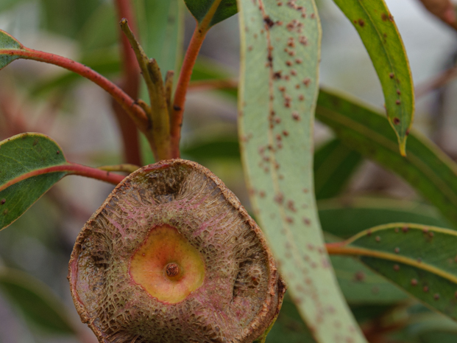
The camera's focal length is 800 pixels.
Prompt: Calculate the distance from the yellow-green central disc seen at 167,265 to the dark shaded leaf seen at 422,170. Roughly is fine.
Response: The distance separating the yellow-green central disc seen at 167,265 and the dark shaded leaf seen at 422,170 is roughly 10 cm.

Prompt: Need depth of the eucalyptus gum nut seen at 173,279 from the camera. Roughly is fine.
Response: Along the camera's viewing axis, the eucalyptus gum nut seen at 173,279 is 16 cm out.

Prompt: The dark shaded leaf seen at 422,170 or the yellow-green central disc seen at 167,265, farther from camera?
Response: For the dark shaded leaf seen at 422,170 versus the yellow-green central disc seen at 167,265, the deeper object is the dark shaded leaf.

